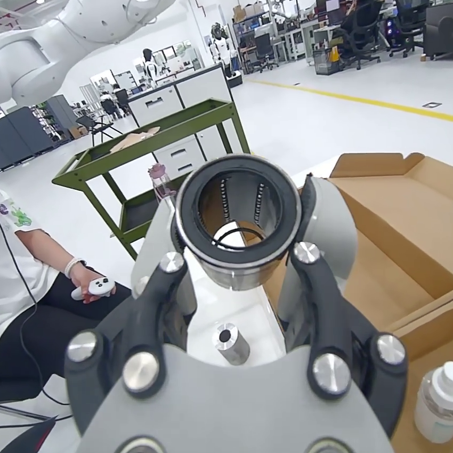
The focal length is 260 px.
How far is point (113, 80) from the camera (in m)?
5.283
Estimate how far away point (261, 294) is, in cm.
43.1
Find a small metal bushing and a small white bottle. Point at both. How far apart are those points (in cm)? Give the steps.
Small metal bushing: at (228, 341), depth ≈ 33.8 cm
Small white bottle: at (444, 406), depth ≈ 17.3 cm
Gap in the image plane ≈ 17.7 cm
Depth gap = 33.8 - 17.3 = 16.5 cm
Distance = √(gap in the image plane² + depth gap²) = √(17.7² + 16.5²) = 24.2 cm
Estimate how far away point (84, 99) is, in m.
5.237
